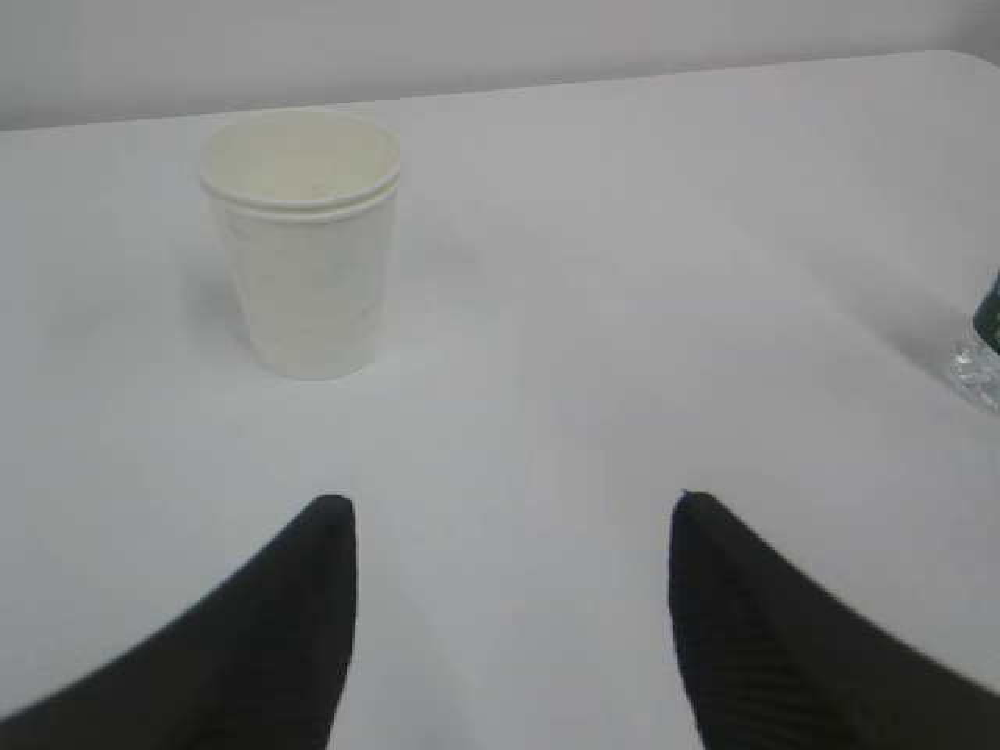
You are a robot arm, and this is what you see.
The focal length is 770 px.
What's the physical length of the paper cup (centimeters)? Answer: 10.4
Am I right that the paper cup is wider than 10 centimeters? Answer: Nope
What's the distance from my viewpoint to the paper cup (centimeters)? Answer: 29.0
